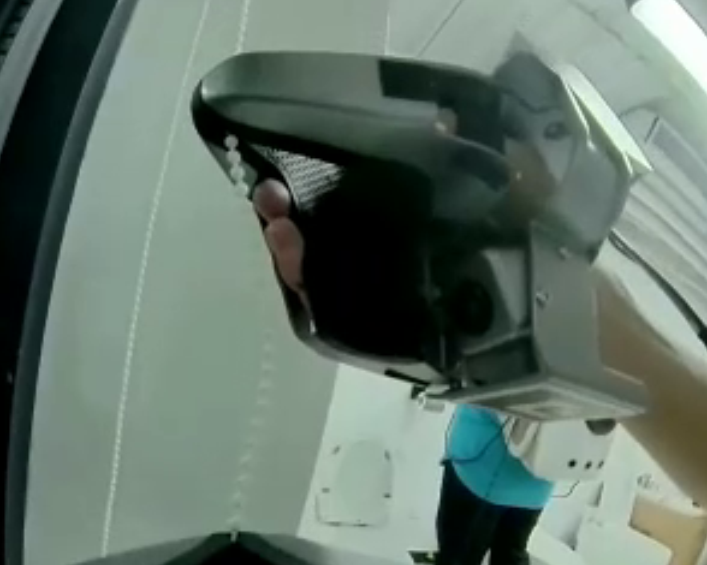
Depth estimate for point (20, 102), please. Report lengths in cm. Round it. 19 centimetres from the camera.
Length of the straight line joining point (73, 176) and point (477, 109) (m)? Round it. Approximately 0.26 metres.
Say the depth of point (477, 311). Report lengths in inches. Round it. Depth: 5 inches.
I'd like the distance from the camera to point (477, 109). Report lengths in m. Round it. Point (477, 109) sits about 0.13 metres away.
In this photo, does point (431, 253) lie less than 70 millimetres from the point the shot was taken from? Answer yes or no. No
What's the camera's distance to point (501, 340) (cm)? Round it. Point (501, 340) sits about 13 centimetres away.
